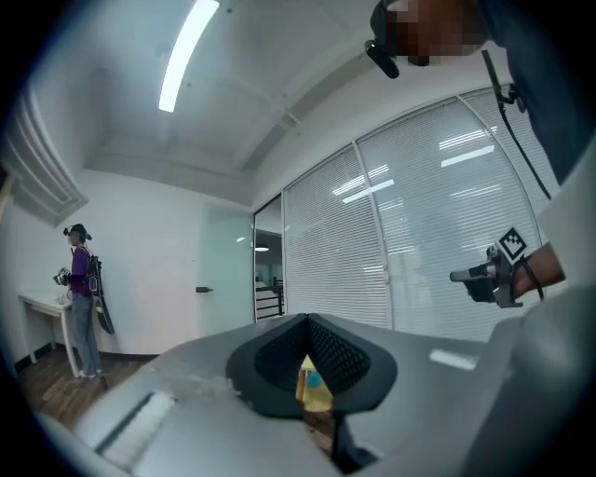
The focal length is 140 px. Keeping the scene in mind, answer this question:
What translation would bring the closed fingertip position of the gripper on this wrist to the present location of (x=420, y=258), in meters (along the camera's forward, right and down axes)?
(0.665, 0.811, 0.076)

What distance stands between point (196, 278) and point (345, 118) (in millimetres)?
2800

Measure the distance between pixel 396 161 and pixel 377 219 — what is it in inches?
20.06

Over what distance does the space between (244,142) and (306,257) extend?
2.282m

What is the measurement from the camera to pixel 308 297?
1401mm

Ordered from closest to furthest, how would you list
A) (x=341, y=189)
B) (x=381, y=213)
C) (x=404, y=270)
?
(x=404, y=270) → (x=381, y=213) → (x=341, y=189)

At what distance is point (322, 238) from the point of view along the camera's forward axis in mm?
1376

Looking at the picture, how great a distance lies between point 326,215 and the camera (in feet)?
4.510

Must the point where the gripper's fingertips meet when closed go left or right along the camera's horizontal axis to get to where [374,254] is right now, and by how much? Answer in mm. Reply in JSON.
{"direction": "right", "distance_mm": 572}

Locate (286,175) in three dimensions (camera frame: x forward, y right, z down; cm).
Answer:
(191.4, -18.6, -91.9)

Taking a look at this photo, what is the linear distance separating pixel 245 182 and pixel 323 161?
1.852m

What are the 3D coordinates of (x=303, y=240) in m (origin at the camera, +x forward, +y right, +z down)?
(1.559, 0.043, 0.016)

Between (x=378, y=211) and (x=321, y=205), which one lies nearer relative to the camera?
(x=378, y=211)

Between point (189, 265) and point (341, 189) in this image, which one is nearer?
point (341, 189)

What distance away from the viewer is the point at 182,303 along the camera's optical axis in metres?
1.496

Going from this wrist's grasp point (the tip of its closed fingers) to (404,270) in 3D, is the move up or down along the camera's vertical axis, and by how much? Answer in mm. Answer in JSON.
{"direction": "down", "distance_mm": 166}

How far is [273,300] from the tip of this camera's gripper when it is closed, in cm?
306.9

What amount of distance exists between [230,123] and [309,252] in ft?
7.672

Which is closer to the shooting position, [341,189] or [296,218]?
[341,189]

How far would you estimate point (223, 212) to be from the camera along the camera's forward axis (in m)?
2.183

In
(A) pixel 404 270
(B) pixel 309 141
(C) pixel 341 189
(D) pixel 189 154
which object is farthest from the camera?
(D) pixel 189 154

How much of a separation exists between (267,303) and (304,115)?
3516 mm

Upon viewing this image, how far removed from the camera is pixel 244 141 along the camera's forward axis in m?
2.106

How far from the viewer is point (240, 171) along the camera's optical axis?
2.604 meters

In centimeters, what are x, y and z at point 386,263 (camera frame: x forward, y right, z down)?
(93.2, 64.5, 17.6)

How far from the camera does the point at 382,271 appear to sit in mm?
945

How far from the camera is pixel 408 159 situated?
84.9 centimetres
